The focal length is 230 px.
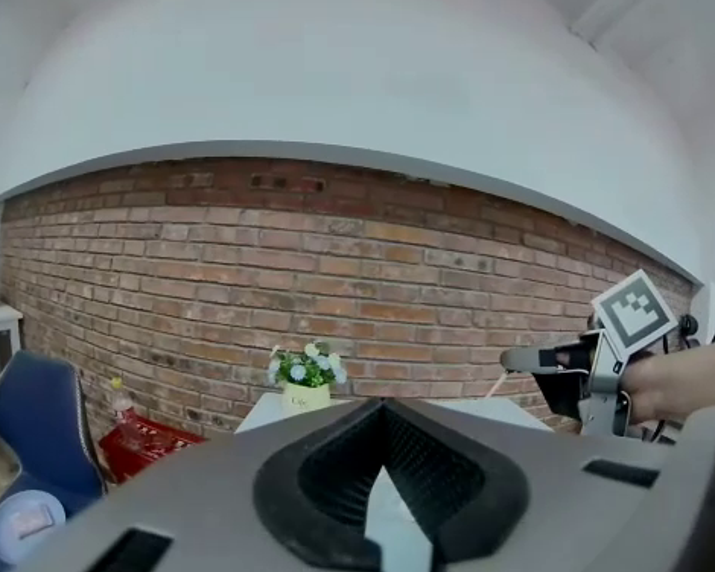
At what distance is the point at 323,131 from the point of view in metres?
0.497

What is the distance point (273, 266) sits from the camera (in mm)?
634

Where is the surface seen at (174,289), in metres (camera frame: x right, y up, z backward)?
(-0.572, -0.011, -0.621)

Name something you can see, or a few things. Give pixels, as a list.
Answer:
- spoon [496, 384]

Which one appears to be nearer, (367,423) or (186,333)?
(367,423)

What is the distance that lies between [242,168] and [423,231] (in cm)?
58.4

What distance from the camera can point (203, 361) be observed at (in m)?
0.625

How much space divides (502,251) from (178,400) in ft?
3.879

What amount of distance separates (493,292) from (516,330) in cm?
16.5

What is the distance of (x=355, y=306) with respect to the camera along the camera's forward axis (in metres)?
0.643

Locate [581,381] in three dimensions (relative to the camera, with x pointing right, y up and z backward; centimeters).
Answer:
(23.5, -10.2, -16.8)

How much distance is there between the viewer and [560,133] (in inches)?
20.98

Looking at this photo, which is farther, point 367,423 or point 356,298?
point 356,298

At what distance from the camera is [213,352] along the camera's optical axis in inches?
24.66

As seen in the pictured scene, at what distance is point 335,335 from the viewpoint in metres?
0.641

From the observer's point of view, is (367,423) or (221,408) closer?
(367,423)

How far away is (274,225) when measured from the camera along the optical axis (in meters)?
0.633

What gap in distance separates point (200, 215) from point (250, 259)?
0.740 feet
